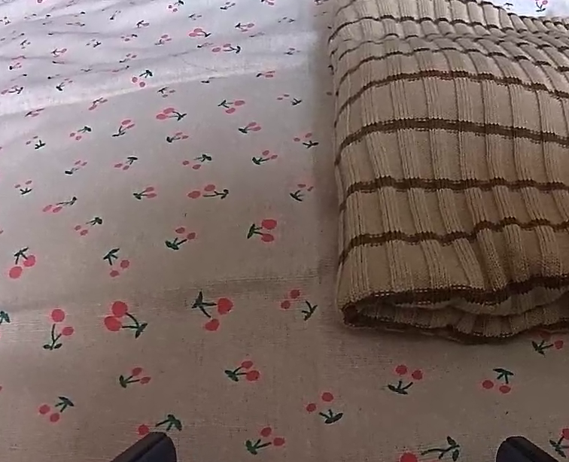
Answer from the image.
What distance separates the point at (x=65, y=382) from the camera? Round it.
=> 0.19m
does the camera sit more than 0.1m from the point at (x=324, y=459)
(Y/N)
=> Y
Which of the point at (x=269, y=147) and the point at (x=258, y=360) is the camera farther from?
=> the point at (x=269, y=147)
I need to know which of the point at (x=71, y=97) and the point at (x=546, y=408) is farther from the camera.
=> the point at (x=71, y=97)
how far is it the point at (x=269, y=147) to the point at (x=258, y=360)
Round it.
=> 0.12m
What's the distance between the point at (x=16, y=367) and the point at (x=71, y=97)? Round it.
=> 0.22m
